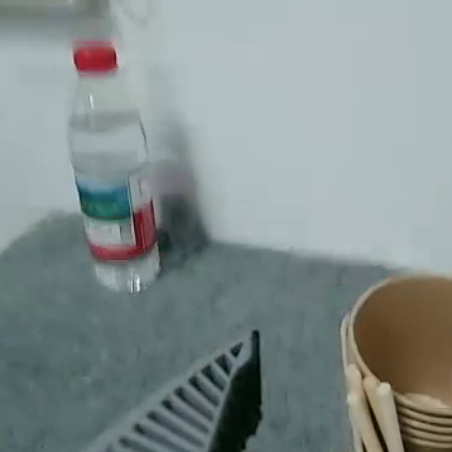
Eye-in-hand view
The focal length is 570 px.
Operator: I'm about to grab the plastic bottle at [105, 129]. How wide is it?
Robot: Best guess: 2.2 in.
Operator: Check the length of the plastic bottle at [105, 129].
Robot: Approximately 7.7 in.
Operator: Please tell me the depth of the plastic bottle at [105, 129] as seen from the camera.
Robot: Its depth is about 17.3 in.
